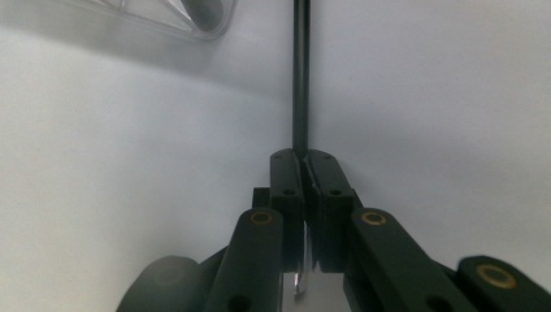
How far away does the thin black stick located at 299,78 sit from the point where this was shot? roughly 10.4 centimetres
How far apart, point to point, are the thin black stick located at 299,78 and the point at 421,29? roughly 4.6 centimetres
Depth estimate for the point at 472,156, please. roughly 10.2 centimetres
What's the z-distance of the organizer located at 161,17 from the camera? roughly 10.6 centimetres
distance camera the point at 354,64 roughly 10.2 centimetres
